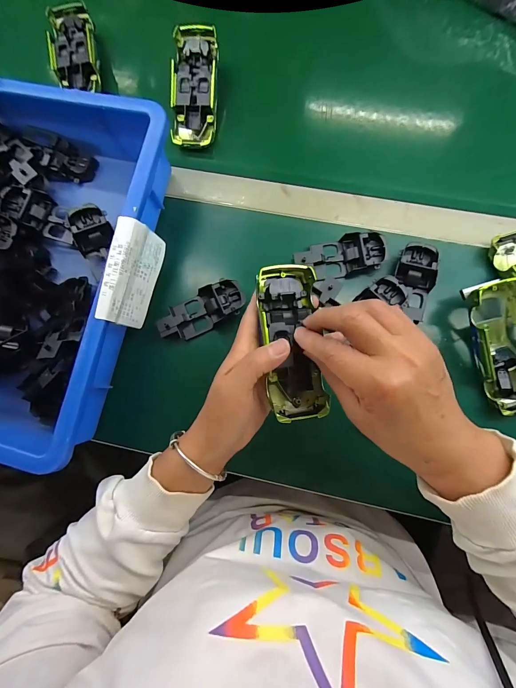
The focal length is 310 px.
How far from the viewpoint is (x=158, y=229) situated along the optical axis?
384 millimetres

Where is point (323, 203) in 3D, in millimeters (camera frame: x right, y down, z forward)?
(80, -172, 376)

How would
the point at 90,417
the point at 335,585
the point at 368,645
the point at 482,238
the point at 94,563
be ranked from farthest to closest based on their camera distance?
the point at 482,238
the point at 90,417
the point at 94,563
the point at 335,585
the point at 368,645

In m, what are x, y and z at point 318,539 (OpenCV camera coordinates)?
(0.057, 0.185, 0.290)

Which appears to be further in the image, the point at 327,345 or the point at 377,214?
the point at 377,214

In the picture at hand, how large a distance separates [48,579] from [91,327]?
0.695 feet

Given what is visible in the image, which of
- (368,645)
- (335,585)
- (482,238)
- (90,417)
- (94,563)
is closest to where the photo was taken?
(368,645)

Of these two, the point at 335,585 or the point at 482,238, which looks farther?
the point at 482,238

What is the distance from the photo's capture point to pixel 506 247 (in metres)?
0.345

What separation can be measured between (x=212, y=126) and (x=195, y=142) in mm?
35

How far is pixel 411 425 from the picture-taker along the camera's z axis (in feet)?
0.633

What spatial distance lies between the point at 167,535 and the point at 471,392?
34.1 centimetres

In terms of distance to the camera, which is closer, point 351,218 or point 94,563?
point 94,563

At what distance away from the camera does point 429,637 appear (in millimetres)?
196

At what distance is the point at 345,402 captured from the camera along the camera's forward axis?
0.747 feet

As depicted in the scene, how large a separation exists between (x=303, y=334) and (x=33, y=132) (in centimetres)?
40.7

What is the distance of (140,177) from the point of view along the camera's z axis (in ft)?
0.986

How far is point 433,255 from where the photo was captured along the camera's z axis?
33.4 centimetres

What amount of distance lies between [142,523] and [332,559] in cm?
17.4

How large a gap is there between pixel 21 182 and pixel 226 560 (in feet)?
1.460

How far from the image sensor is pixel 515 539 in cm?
19.5

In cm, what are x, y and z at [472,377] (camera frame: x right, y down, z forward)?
(23.0, 3.6, 32.8)

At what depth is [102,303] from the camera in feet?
0.925
